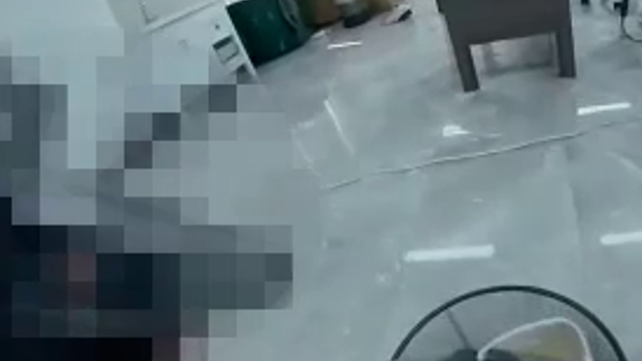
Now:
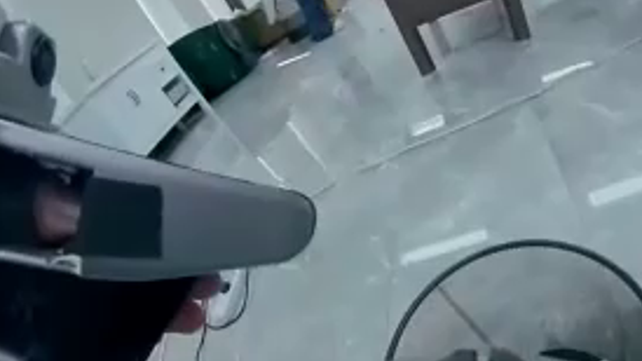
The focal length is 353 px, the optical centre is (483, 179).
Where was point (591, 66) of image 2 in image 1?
[628, 119]
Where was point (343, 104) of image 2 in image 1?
[384, 101]
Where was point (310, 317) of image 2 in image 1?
[315, 301]
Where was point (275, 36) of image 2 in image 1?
[330, 17]
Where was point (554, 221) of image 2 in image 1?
[560, 263]
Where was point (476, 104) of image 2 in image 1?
[511, 132]
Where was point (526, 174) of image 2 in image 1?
[543, 212]
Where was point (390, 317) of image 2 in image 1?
[390, 318]
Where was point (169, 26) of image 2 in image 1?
out of view
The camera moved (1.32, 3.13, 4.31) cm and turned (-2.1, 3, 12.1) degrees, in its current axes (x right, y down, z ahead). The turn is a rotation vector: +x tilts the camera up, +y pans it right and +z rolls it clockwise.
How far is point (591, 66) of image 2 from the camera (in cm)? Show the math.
Match in image 1: (628, 119)
Lens distortion: too large to triangulate
Estimated depth ≈ 99.9 cm
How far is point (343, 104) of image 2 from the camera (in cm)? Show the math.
Match in image 1: (384, 101)
Lens distortion: too large to triangulate
Estimated depth ≈ 145.2 cm
